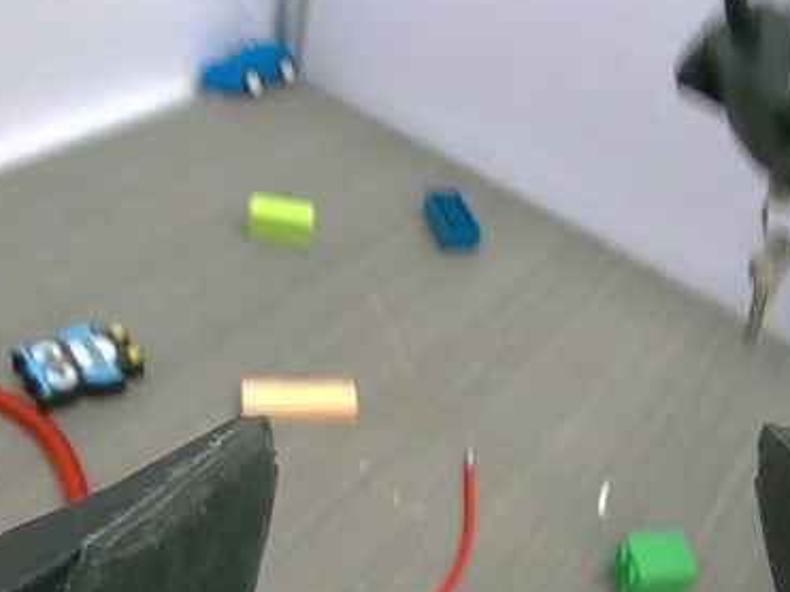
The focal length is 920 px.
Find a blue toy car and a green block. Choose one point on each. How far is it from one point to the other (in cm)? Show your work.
Blue toy car: pixel (75, 365), depth ~ 58.6 cm
Green block: pixel (652, 567), depth ~ 55.7 cm
Gap across the image ~ 38.5 cm
Depth gap = 58.6 - 55.7 = 2.9 cm
Total distance = sqrt(gap across the image**2 + depth gap**2) = sqrt(38.5**2 + 2.9**2) = 38.6 cm
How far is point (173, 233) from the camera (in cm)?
73.9
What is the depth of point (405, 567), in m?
0.552
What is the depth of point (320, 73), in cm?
100.3
